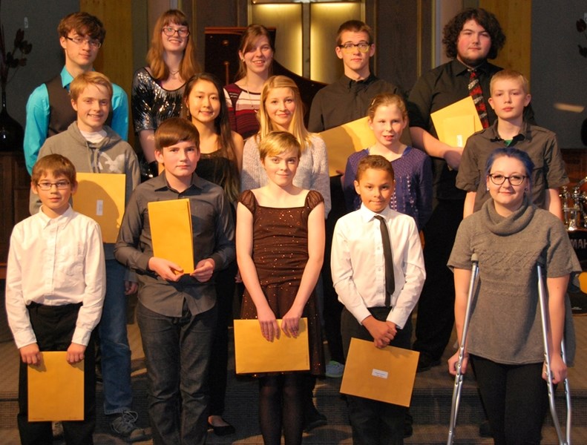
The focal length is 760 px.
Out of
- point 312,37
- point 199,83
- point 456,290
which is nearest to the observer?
point 456,290

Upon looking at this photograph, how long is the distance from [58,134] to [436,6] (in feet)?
16.2

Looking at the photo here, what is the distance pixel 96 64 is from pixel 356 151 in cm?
424

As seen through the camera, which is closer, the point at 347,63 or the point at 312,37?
the point at 347,63

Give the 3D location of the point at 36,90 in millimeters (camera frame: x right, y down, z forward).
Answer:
(-1139, -588, 3355)

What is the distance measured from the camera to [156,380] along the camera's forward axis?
9.42 ft

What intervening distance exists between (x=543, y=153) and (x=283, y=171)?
108 cm

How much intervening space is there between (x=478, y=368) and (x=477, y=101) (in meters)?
1.46

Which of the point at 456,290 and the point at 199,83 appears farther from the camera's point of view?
the point at 199,83

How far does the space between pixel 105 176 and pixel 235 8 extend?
458 centimetres

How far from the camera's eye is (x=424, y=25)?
7254 millimetres

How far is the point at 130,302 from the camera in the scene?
4.94 metres

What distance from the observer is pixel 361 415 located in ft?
9.21

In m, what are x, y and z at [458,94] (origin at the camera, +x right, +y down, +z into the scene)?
(0.78, -0.61, 3.60)

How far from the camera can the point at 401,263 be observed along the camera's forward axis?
2.82 meters

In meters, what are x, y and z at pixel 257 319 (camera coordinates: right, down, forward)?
(-0.13, 0.37, 2.87)

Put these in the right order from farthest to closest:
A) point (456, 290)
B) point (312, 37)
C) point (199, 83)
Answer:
point (312, 37)
point (199, 83)
point (456, 290)

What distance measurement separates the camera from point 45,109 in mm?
3322

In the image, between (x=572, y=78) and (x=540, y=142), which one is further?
(x=572, y=78)

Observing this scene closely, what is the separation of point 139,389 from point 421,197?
60.6 inches

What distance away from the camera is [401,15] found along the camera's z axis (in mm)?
7285

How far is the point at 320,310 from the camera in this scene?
128 inches

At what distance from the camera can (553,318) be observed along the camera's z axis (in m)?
2.49
